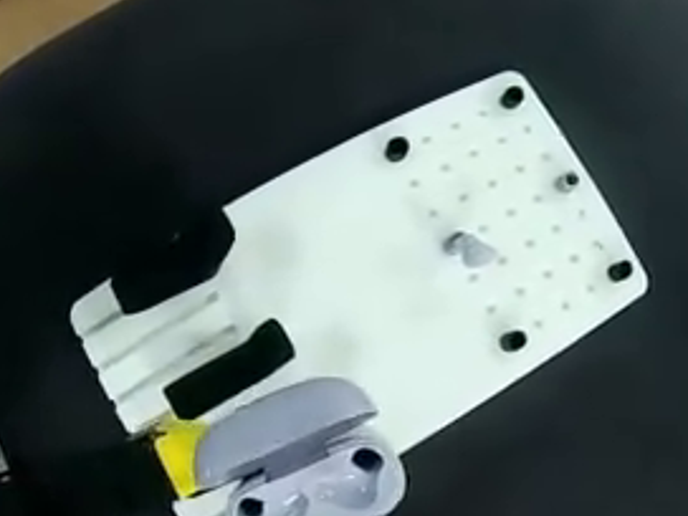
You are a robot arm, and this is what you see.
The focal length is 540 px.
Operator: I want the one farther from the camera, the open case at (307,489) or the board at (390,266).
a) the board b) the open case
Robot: a
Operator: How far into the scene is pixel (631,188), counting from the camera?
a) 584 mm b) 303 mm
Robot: b
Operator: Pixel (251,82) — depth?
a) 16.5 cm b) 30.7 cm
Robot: b
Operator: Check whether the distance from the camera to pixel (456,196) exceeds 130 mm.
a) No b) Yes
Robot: b
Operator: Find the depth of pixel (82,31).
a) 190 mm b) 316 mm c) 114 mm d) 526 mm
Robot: b
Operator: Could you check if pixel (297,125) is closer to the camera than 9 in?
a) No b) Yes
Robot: a
